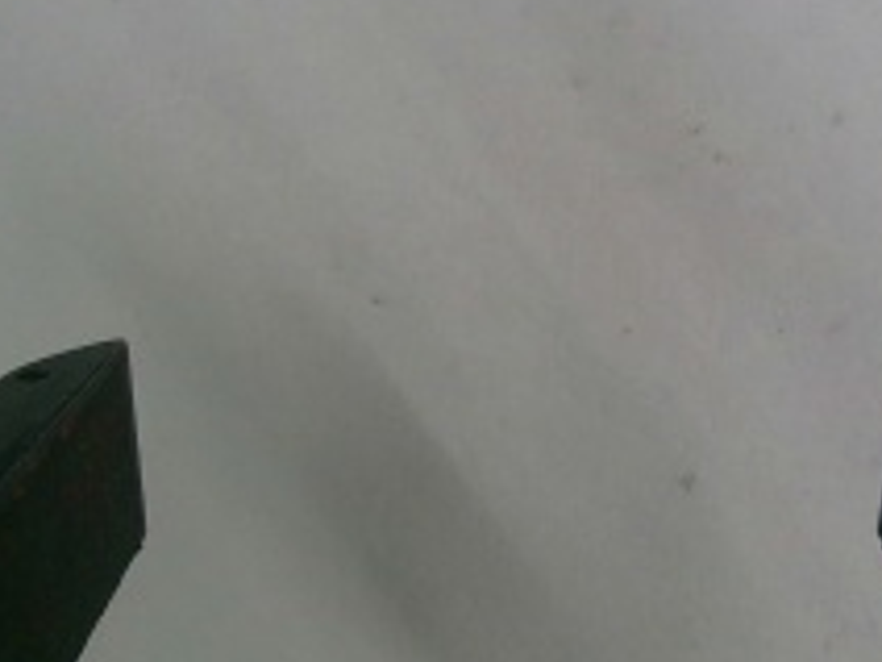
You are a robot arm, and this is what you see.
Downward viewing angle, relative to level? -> 89°
